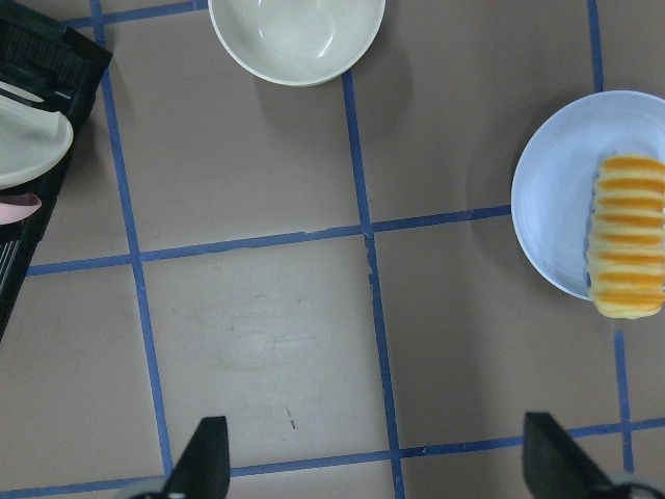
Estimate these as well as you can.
Question: What's the as-the-crow-flies distance from the spot at (251, 343) to the spot at (568, 314)? Give it in centimeters. Return JSON.
Answer: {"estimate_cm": 32.6}

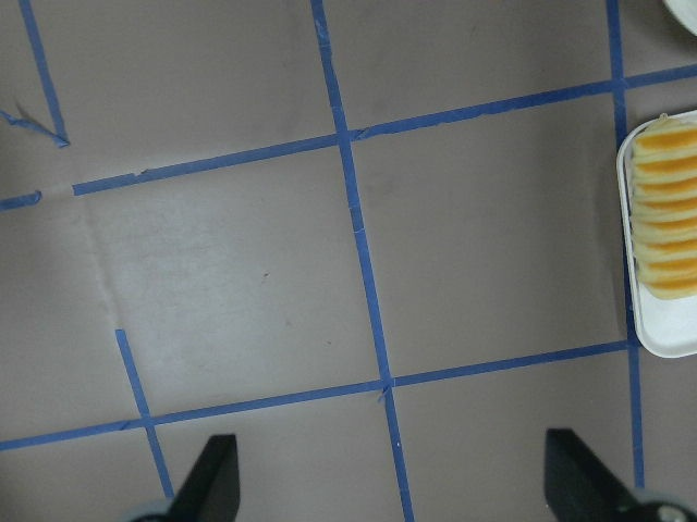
Question: What's the as-the-crow-flies distance from the spot at (137, 373) to the spot at (546, 189)? Give it in centimeters. Return JSON.
Answer: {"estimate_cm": 42.5}

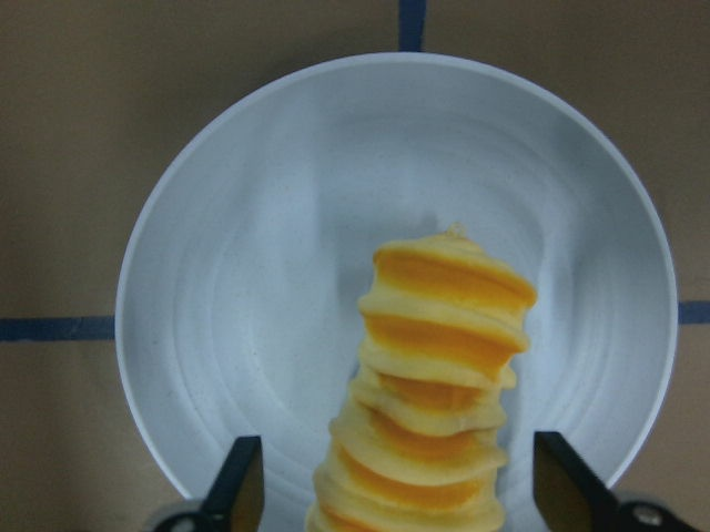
Question: What's the as-the-crow-flies distance from the spot at (127, 353) to the spot at (37, 390)? Give it in centimeters. Return JSON.
Answer: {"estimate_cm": 6.6}

